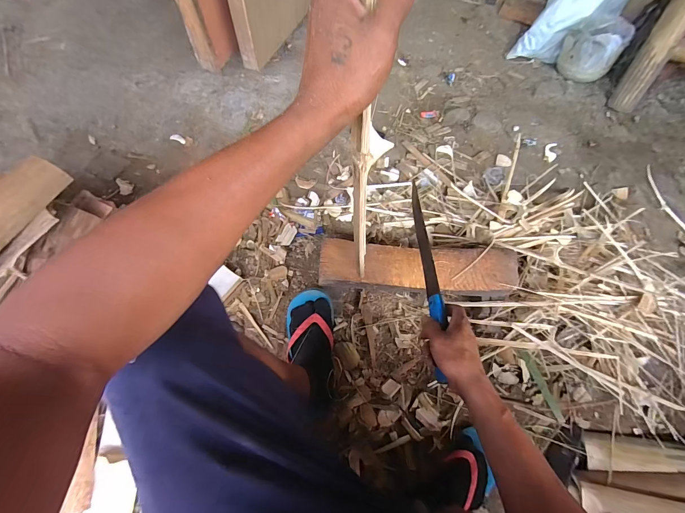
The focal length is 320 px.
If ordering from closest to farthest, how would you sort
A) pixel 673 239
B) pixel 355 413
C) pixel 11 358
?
pixel 11 358
pixel 355 413
pixel 673 239

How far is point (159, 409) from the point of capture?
0.267 meters

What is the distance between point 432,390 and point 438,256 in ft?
0.997

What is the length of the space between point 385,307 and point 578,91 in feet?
3.597

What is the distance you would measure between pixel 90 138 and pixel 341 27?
1055 mm

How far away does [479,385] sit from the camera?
0.391 m

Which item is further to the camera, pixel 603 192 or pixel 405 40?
pixel 405 40

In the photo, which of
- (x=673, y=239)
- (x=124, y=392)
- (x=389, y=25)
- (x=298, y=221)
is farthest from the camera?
(x=673, y=239)

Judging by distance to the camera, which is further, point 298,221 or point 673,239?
point 673,239

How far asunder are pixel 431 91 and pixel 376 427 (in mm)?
1091

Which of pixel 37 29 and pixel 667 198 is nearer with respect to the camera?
pixel 667 198

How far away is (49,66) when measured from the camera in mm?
1072

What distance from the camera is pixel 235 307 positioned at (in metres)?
0.736

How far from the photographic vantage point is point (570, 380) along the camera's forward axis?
0.753 meters

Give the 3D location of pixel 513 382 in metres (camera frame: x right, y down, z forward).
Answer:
(0.391, 0.288, 0.729)

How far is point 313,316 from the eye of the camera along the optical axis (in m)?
0.692

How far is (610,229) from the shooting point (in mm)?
858

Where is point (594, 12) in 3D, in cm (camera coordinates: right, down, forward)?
(82.1, -79.9, 103.8)

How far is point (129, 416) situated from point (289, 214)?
657 millimetres

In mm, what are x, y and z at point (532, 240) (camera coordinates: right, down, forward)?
(475, -39, 795)

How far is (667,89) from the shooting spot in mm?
1170

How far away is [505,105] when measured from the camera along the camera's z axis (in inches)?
43.61

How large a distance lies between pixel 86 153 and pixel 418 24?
126.3cm
